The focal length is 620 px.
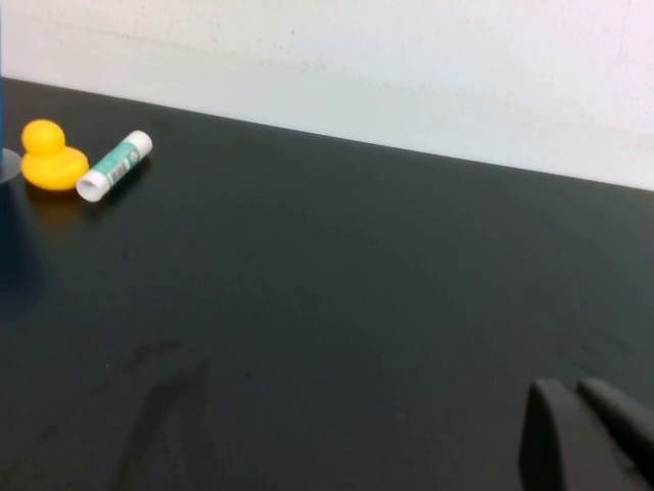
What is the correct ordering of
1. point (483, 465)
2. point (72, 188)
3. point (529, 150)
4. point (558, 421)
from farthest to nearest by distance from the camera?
point (529, 150)
point (72, 188)
point (483, 465)
point (558, 421)

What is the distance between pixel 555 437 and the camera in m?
0.094

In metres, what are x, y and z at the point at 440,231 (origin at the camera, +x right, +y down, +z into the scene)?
(0.118, -0.020, 0.597)

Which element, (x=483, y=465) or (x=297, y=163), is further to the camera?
(x=297, y=163)

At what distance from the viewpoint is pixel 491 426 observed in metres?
0.429

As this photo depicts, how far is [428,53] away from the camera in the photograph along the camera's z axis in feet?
2.231

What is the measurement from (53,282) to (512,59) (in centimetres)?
52.0

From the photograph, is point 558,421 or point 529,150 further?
point 529,150

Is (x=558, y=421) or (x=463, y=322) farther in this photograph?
(x=463, y=322)

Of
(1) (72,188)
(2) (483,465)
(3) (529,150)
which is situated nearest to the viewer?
(2) (483,465)

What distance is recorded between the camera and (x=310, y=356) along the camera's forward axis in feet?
1.465

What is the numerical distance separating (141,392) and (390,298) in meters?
0.213

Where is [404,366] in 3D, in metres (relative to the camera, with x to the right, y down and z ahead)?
(0.063, 0.084, 0.455)

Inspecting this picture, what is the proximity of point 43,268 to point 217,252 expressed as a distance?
131 millimetres

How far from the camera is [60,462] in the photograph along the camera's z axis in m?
0.354

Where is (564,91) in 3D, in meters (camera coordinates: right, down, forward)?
(0.277, -0.182, 0.704)

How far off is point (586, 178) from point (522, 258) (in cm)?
24.9

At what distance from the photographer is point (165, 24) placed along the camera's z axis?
67.2cm

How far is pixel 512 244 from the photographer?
60.1cm

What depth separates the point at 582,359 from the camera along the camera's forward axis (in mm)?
497

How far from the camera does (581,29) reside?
2.153ft

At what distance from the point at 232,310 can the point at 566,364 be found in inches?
10.43

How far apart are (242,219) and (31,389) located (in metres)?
0.232
